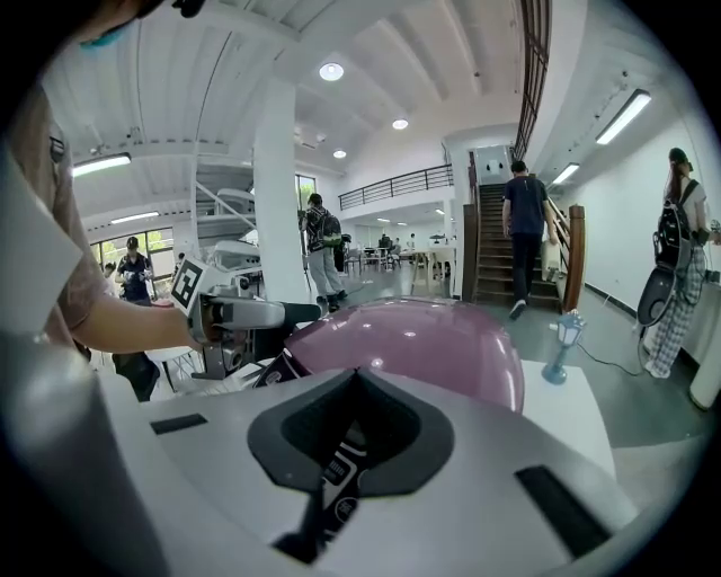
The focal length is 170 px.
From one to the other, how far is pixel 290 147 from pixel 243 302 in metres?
1.450

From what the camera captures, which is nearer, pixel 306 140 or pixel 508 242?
pixel 508 242

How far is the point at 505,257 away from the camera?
2.283 m

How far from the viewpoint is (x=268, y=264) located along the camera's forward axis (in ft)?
3.717

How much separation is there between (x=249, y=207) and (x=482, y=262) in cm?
318.4

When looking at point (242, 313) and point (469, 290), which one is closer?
point (242, 313)

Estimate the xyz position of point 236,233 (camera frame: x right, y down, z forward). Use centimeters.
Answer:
(-141.6, -58.6, 165.6)

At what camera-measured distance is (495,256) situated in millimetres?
2394

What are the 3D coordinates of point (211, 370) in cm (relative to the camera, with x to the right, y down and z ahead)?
(-18.1, 10.4, 15.5)

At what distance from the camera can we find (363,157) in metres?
6.472

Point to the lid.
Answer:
[423,338]

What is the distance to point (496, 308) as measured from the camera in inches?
70.68

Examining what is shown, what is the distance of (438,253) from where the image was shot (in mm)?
2226

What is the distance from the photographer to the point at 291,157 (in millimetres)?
1057

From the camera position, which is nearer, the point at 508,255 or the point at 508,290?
the point at 508,290

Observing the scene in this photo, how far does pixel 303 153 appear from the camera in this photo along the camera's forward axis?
5628mm

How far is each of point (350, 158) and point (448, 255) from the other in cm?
726.4

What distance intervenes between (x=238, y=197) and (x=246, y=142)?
4.382 ft
